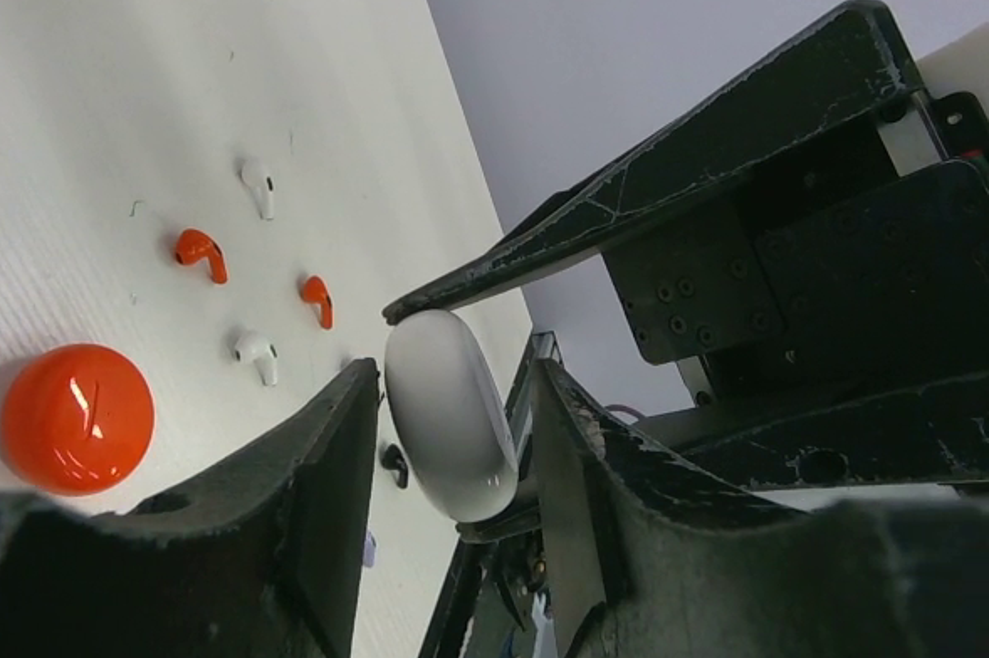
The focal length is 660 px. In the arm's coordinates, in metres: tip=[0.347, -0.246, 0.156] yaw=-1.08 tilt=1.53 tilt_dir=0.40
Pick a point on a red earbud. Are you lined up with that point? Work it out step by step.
Red earbud: pixel (195, 245)
Spot straight below the gripper: (68, 453)
Gap right in the image ≈ 0.031 m
Gap up in the image ≈ 0.103 m
Image right, in the arm's axes = (cos(yaw), sin(yaw)) = (cos(-1.08), sin(-1.08)) = (0.471, -0.882)
Image up, in the arm's axes = (-sin(yaw), cos(yaw)) = (0.882, 0.471)
Move = gap right × image right + gap up × image up = 0.031 × (0.471, -0.882) + 0.103 × (0.882, 0.471) = (0.105, 0.021) m
New position = tip + move = (0.347, -0.246) + (0.105, 0.021) = (0.452, -0.225) m
Length of the move = √(0.105² + 0.021²) = 0.107 m
Lined up (within 0.02 m)? 0.107 ≥ 0.02, so no
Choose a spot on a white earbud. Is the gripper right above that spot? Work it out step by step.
White earbud: pixel (256, 349)
Spot straight below the gripper: (68, 453)
Gap right in the image ≈ 0.083 m
Gap up in the image ≈ 0.078 m
Image right, in the arm's axes = (cos(yaw), sin(yaw)) = (cos(-1.08), sin(-1.08)) = (0.471, -0.882)
Image up, in the arm's axes = (-sin(yaw), cos(yaw)) = (0.882, 0.471)
Move = gap right × image right + gap up × image up = 0.083 × (0.471, -0.882) + 0.078 × (0.882, 0.471) = (0.108, -0.036) m
New position = tip + move = (0.347, -0.246) + (0.108, -0.036) = (0.455, -0.282) m
Length of the move = √(0.108² + (-0.036)²) = 0.114 m
Lined up (within 0.02 m)? 0.114 ≥ 0.02, so no
